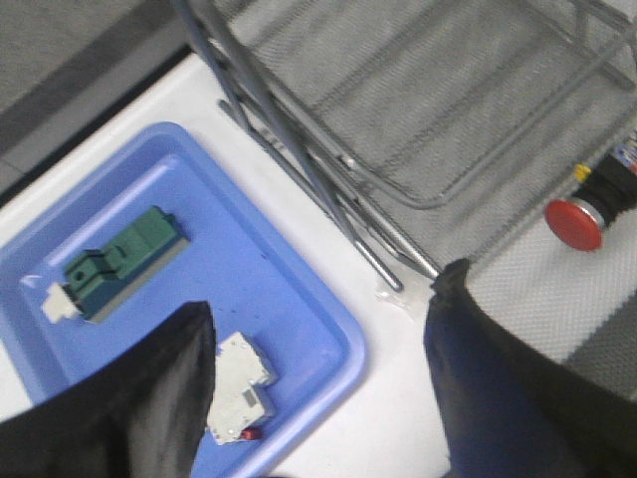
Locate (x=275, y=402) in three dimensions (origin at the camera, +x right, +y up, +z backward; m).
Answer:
(-0.037, -0.156, -0.411)

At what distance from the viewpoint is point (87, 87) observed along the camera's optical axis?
51.9 centimetres

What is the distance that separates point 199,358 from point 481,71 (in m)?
0.43

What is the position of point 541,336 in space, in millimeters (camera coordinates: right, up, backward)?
(176, -94, -390)

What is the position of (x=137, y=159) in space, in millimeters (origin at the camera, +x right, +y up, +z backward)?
(-189, 59, -511)

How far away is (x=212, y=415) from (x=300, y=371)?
0.257ft

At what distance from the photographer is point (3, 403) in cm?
46.7

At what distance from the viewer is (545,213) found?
1.036ft

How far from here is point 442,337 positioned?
10.6 cm

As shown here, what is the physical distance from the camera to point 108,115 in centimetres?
57.2

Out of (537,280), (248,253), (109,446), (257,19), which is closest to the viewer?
(109,446)

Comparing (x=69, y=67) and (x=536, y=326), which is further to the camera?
(x=69, y=67)

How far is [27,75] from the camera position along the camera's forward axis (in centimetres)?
48.4

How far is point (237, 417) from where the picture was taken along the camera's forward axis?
0.38 metres

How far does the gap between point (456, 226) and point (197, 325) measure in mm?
341

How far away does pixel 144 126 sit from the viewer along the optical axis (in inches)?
21.76

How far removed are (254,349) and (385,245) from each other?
0.457 ft

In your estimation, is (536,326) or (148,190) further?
(148,190)

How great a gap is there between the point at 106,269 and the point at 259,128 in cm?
20.1

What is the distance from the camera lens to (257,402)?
0.38 meters

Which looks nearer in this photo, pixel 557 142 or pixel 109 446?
pixel 109 446

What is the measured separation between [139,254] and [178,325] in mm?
383

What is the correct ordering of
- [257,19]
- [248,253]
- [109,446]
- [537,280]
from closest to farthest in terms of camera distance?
[109,446] < [257,19] < [537,280] < [248,253]
